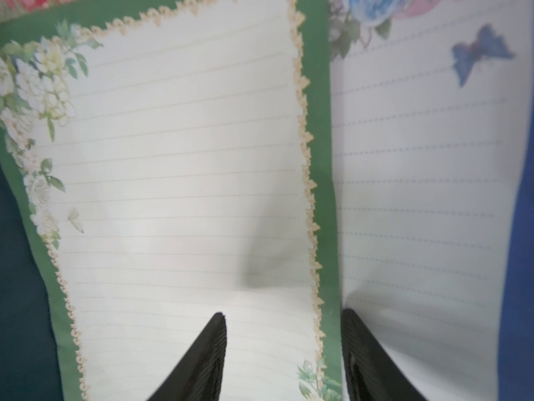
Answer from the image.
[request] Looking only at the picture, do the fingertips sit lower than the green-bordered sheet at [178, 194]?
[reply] yes
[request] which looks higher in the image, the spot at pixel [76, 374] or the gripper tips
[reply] the gripper tips
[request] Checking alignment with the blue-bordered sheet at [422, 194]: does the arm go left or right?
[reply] right
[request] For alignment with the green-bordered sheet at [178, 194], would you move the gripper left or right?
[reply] left
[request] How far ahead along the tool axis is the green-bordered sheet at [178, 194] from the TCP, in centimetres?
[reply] 2.5
